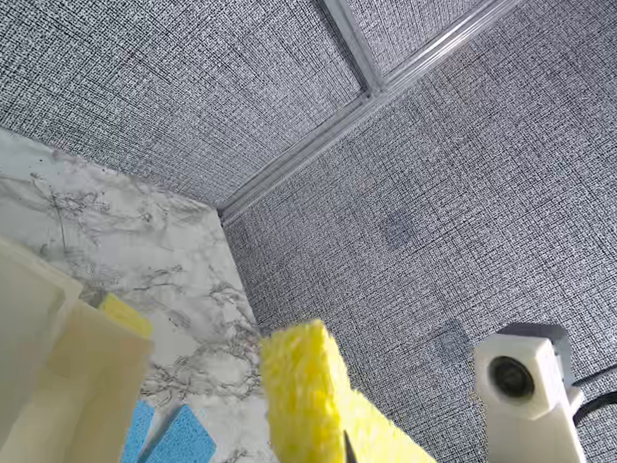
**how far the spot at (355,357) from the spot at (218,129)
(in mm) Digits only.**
503

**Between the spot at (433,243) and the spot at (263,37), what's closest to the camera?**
spot at (263,37)

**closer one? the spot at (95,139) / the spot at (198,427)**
spot at (198,427)

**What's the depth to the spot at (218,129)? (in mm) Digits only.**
722

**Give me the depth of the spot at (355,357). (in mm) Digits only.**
765

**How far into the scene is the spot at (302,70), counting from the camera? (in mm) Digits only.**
691

